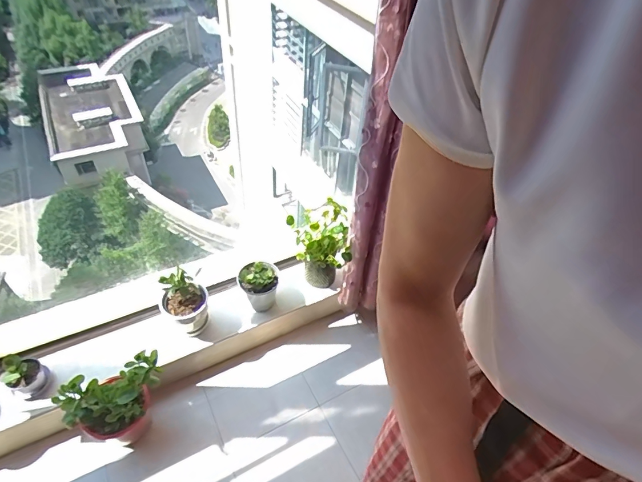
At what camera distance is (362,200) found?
1107 mm

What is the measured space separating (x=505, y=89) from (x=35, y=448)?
1.40 metres

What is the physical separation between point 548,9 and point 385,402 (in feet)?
4.08

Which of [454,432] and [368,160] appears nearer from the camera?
[454,432]

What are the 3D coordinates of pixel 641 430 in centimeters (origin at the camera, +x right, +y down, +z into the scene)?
(18.1, 10.7, 22.6)

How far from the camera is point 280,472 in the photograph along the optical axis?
3.614ft

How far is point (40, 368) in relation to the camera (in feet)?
3.54

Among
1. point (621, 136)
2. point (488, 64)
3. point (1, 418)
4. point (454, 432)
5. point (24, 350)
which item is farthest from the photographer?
point (24, 350)

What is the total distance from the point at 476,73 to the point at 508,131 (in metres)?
0.03

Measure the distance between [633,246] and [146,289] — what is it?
1316 mm

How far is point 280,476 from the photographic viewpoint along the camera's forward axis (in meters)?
1.09

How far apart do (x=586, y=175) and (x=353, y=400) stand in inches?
47.54

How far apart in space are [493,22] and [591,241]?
0.11m

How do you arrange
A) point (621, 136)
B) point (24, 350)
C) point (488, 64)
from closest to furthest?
1. point (621, 136)
2. point (488, 64)
3. point (24, 350)

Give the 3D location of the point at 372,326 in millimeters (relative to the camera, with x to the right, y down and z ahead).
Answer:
(176, 297, 1377)

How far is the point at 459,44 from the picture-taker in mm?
200

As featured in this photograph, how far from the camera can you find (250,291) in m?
1.23

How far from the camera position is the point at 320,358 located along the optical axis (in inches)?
53.33

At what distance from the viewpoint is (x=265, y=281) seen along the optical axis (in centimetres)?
125.1

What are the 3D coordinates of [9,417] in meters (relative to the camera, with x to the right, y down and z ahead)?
(-0.800, 0.453, 1.026)

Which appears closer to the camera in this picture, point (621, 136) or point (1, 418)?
point (621, 136)

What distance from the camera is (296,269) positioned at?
141.7cm

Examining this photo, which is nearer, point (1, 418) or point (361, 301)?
point (1, 418)
